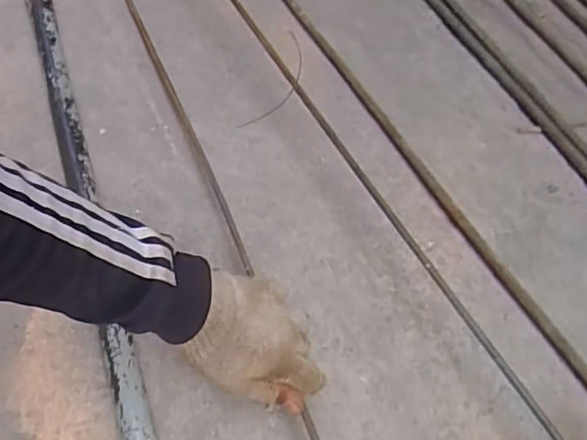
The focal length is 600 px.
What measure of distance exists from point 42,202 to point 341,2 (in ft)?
2.223

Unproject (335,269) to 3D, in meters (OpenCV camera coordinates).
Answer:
(0.041, 0.053, 0.646)

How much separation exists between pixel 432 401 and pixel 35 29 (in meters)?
0.646

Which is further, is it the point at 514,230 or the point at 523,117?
the point at 523,117

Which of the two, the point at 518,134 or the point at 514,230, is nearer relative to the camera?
the point at 514,230

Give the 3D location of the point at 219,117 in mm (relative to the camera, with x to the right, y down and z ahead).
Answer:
(-92, -125, 733)

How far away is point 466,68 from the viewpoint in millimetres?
837

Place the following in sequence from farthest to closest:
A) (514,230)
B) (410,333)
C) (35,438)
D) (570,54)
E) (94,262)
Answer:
(570,54), (514,230), (410,333), (35,438), (94,262)

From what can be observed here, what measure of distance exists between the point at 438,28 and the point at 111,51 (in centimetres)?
44.9

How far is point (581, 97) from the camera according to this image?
0.817 metres

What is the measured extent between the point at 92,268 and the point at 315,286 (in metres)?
0.307

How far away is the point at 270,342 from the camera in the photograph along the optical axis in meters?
0.484

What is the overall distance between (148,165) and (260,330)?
0.294m

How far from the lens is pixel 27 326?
0.555 metres

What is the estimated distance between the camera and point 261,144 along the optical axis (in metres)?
0.726

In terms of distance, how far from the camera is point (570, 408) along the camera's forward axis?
0.601 metres

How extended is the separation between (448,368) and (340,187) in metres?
0.228

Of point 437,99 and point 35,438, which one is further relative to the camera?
point 437,99

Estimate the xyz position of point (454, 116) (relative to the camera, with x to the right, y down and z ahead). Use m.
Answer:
(0.194, -0.127, 0.796)

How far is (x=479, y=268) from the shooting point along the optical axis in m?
0.670

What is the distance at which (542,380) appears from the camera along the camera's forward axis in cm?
61.1

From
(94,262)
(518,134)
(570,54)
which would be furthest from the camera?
(570,54)

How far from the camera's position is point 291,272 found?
637 millimetres
